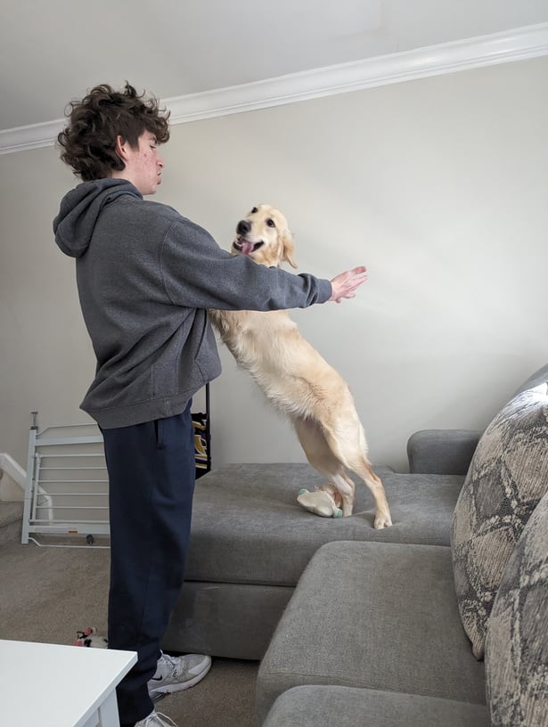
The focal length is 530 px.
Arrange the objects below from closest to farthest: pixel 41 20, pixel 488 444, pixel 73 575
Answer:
1. pixel 488 444
2. pixel 41 20
3. pixel 73 575

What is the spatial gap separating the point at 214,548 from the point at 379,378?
1.40 meters

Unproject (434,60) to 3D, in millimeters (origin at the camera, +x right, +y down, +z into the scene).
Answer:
(777, -1469, 2570)

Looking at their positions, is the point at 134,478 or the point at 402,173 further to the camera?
the point at 402,173

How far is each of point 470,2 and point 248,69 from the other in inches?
41.5

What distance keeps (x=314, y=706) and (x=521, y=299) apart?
2.23 metres

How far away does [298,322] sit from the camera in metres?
2.86

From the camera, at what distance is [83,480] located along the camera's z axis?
3225 millimetres

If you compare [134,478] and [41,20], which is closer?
[134,478]

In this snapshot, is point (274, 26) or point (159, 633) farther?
point (274, 26)

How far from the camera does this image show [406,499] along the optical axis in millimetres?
1983

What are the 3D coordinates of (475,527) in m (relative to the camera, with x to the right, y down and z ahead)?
(0.41, 0.34, 1.09)

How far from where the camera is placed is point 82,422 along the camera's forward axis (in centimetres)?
329

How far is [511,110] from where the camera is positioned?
2.53 m

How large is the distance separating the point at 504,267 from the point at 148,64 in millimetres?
2000

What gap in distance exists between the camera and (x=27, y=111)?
9.87 feet

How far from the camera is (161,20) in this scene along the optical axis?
2.23 m

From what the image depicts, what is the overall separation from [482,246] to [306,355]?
125 cm

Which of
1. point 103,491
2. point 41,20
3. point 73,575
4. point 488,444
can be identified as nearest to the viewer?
point 488,444

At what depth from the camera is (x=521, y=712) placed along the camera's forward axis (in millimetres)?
617

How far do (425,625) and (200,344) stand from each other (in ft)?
2.69

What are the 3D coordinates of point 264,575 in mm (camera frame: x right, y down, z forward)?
(-31, 674, 1685)

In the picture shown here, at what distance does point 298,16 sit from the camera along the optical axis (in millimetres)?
2264
